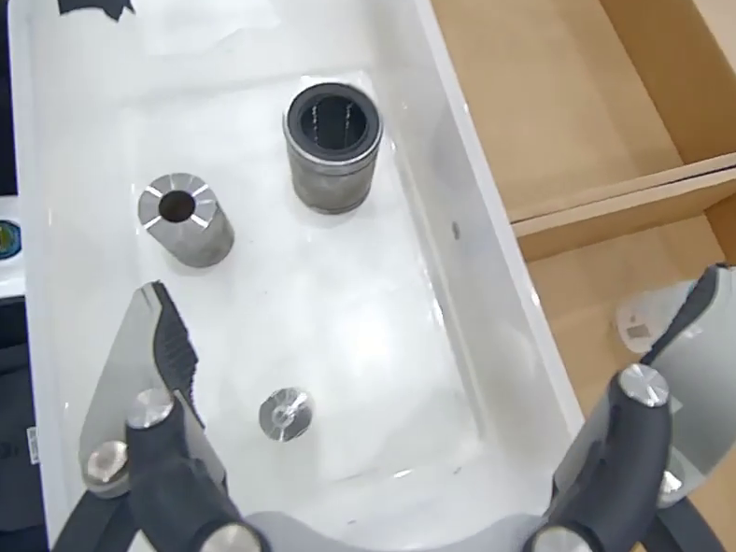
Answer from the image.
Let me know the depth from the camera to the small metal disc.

Approx. 0.205 m.

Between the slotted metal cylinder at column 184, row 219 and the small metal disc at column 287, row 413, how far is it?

Approx. 0.116 m.

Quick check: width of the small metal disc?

Approx. 0.025 m.

